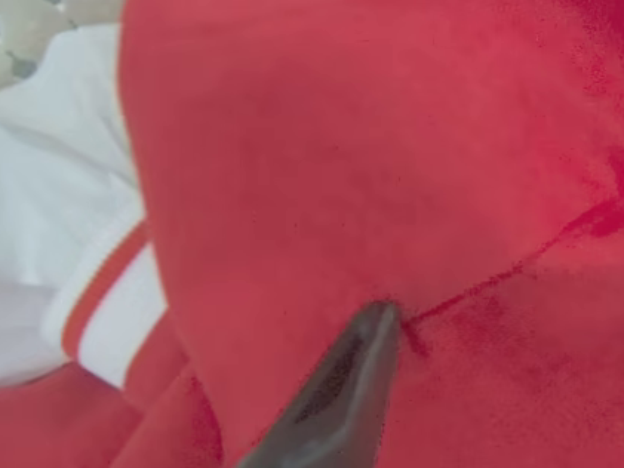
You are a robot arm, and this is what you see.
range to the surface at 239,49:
98 mm
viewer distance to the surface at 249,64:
98 mm
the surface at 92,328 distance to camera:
132 mm
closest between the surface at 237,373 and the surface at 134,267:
the surface at 237,373
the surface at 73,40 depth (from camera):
155 mm
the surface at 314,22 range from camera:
96 mm
